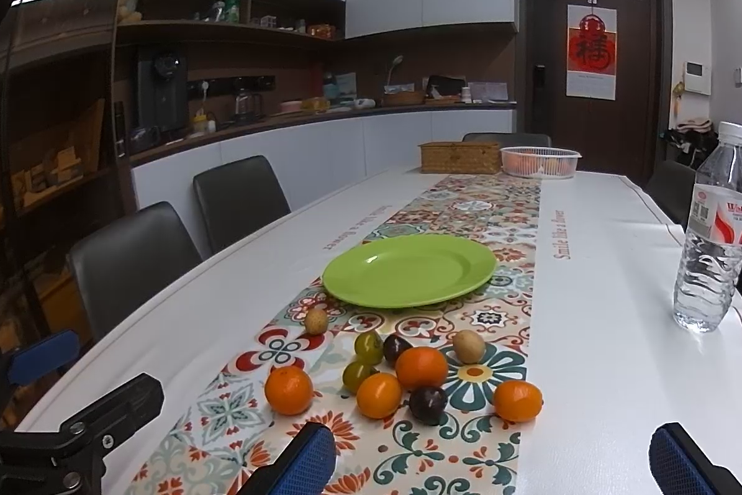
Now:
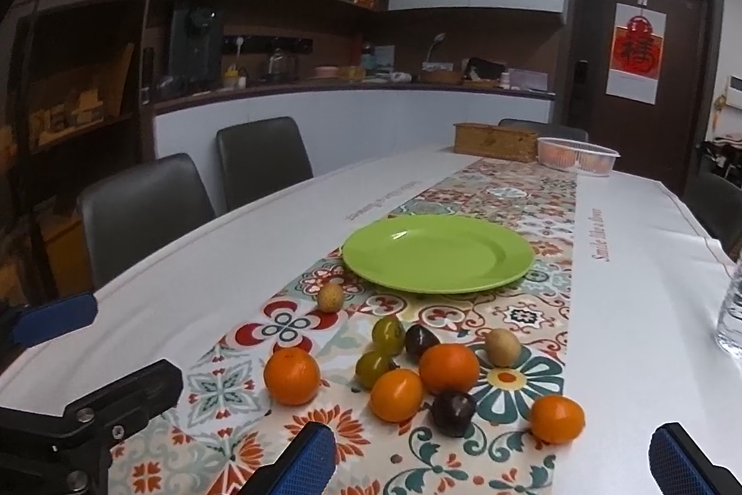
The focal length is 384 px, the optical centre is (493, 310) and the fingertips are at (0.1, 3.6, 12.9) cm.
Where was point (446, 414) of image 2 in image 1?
[421, 406]
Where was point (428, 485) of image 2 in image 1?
[410, 467]
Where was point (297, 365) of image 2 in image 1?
[291, 380]
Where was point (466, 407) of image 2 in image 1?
[437, 398]
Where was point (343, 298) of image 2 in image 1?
[327, 321]
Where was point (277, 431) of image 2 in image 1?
[280, 438]
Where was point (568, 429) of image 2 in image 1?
[527, 408]
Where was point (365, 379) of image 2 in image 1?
[351, 386]
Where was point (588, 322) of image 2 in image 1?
[549, 316]
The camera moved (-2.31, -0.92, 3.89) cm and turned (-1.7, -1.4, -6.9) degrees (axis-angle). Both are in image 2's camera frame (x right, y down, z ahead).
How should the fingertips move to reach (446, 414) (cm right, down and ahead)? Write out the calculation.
In image 1: (421, 406)
Lens distortion: small
Without the rotation = (421, 406) rotated by (1.7, 1.4, 6.9) degrees = (421, 385)
Shift in y = 385 − 414 = -29 px
Pixels from centre = 385 − 310 = 75 px
Depth = (focal length × move down − pixels from centre × move ahead) / shift = (384 × (-0.92) − 75 × 3.89) / (-29) = (-353.28 − 291.75) / (-29) = -645.03 / (-29) = 22.2 cm
Right of the camera ≈ -2.8 cm
Down from the camera ≈ 6.2 cm
From the fingertips = (right, down, depth) − fingertips = (-2.8, 6.2, 22.2) − (0.1, 3.6, 12.9) = (-2.9, 2.6, 9.3) cm
Between the fingers? no
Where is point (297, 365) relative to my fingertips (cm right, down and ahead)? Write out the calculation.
In image 1: (291, 380)
Lens distortion: large, but it has little effect on this depth
Without the rotation = (291, 380) rotated by (1.7, 1.4, 6.9) degrees = (297, 344)
Shift in y = 344 − 365 = -21 px
Pixels from centre = 344 − 310 = 34 px
Depth = (focal length × move down − pixels from centre × move ahead) / shift = (384 × (-0.92) − 34 × 3.89) / (-21) = (-353.28 − 132.26) / (-21) = -485.54 / (-21) = 23.1 cm
Right of the camera ≈ -13.1 cm
Down from the camera ≈ 3.7 cm
From the fingertips = (right, down, depth) − fingertips = (-13.1, 3.7, 23.1) − (0.1, 3.6, 12.9) = (-13.2, 0.1, 10.2) cm
Between the fingers? no
